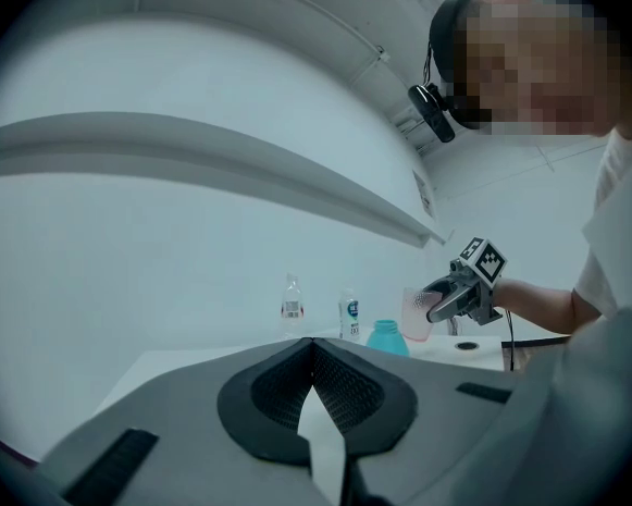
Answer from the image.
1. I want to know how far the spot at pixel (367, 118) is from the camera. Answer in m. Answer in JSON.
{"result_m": 1.306}
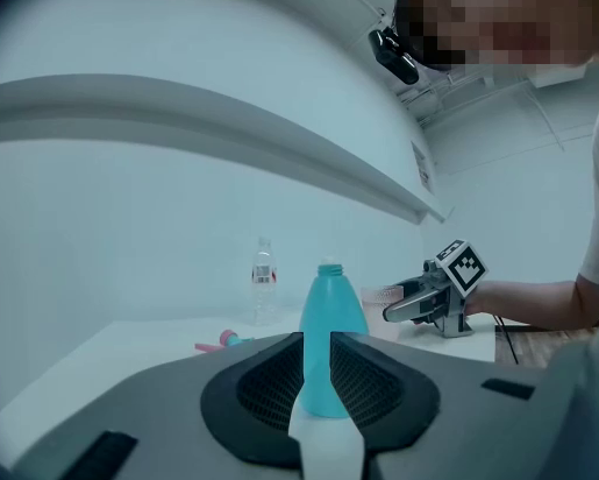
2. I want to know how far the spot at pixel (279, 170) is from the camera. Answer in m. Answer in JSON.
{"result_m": 0.778}
